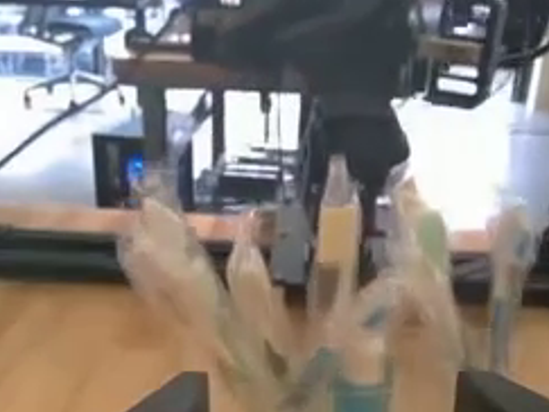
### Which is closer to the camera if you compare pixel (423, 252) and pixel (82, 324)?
pixel (423, 252)

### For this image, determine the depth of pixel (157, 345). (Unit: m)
0.555 m

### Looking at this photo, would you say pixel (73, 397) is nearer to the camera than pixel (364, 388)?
no

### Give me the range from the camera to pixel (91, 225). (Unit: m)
0.781 m

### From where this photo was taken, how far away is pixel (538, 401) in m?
0.092 m

